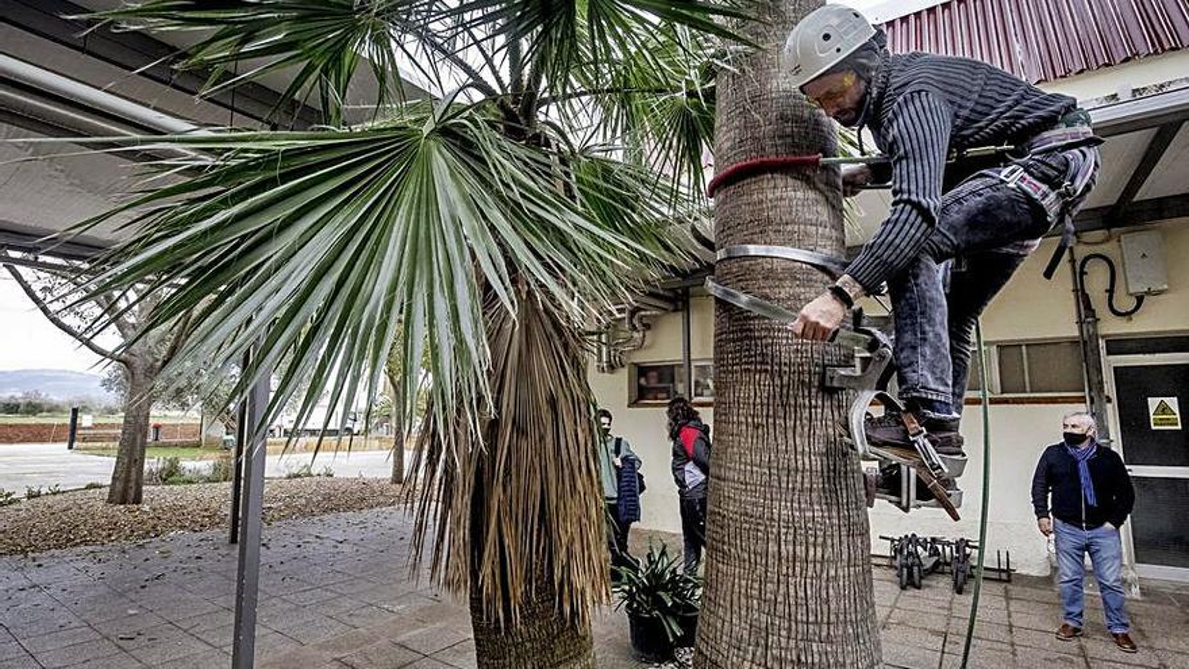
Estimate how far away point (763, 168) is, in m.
1.639
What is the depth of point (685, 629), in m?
3.648
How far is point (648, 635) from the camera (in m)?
3.625
